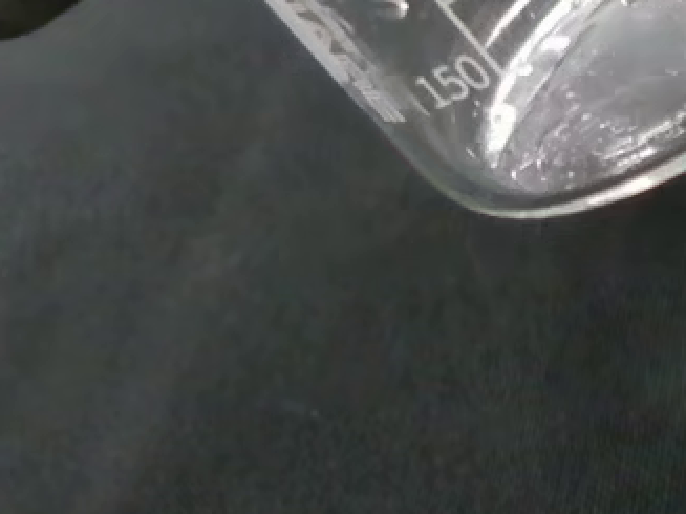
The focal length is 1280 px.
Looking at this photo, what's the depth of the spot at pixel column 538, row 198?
15.6 centimetres.
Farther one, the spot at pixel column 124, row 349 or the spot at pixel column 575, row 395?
The spot at pixel column 124, row 349.
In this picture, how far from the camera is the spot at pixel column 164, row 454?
18.1 centimetres.
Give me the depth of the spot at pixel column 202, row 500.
17.0 centimetres.
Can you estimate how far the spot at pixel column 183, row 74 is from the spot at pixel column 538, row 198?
11.5 centimetres.
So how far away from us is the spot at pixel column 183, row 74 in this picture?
25.3 centimetres.
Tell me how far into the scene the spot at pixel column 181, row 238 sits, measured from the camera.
21.5 centimetres.
